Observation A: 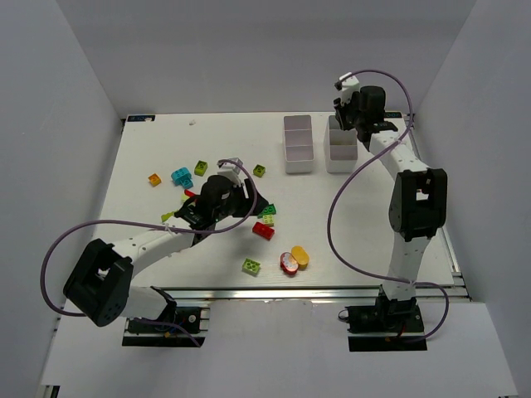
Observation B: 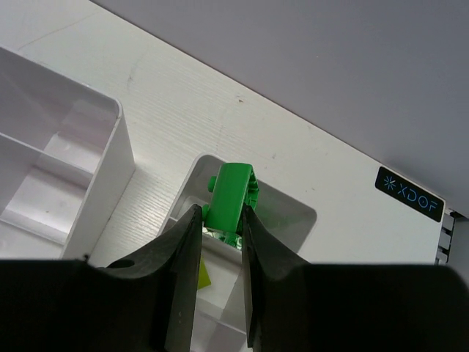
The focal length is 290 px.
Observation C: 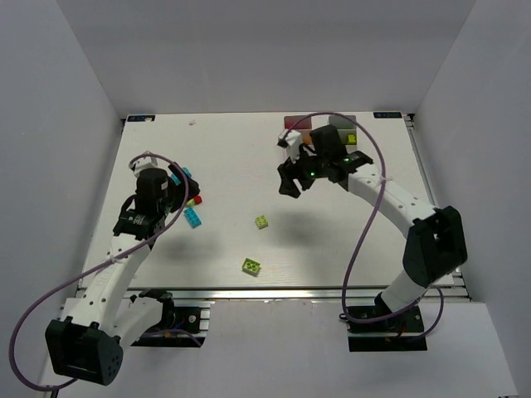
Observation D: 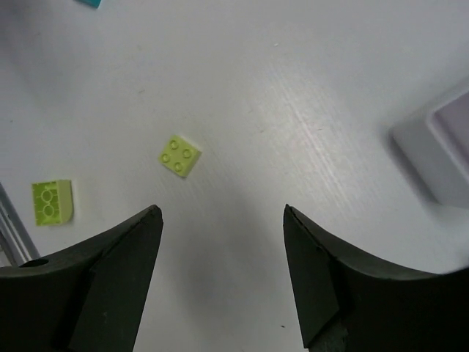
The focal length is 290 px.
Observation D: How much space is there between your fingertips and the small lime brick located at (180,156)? That's about 0.153m.
